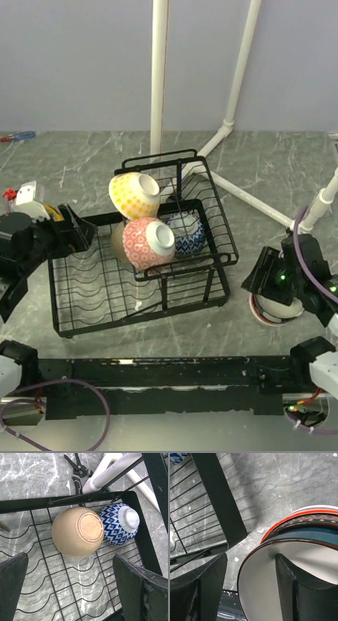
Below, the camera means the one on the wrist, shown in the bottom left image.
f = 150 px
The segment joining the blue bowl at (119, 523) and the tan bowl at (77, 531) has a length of 13.0 cm.
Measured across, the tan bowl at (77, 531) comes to 10.5 cm.
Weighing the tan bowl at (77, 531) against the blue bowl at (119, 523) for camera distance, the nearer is the tan bowl.
